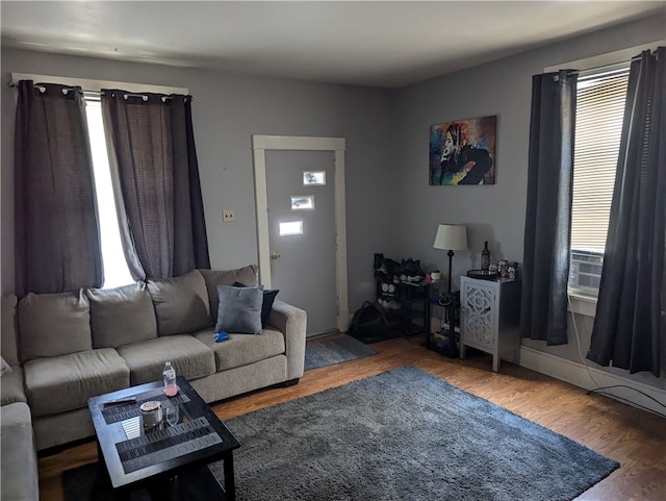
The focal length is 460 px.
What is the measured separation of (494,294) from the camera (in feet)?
11.9

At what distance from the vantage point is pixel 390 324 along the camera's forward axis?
4645mm

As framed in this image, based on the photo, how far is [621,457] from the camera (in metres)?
2.53

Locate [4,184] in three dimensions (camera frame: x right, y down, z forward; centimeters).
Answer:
(-227, -45, 318)

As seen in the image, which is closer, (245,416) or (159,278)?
(245,416)

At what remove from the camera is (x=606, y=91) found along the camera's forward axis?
3141 mm

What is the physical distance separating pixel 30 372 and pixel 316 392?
6.06ft

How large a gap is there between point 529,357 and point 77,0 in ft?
12.8

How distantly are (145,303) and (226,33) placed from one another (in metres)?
1.97

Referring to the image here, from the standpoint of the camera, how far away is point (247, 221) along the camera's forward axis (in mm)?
4188

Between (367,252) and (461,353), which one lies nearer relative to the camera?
(461,353)

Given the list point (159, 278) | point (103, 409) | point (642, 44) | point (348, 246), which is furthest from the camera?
point (348, 246)

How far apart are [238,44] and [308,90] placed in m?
1.32

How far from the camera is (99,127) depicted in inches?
136

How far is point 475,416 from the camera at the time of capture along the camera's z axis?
2.99 meters

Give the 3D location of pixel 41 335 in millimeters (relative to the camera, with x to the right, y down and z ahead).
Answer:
(-1903, 556, 3006)

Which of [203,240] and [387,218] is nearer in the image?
[203,240]

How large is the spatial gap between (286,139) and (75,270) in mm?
2091

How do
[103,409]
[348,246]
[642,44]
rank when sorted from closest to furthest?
[103,409] → [642,44] → [348,246]

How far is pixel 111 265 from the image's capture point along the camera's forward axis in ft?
11.7

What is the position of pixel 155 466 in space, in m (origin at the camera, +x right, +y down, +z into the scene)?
(-0.73, 0.88, 1.89)

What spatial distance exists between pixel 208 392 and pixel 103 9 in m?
2.40

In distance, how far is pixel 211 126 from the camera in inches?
155
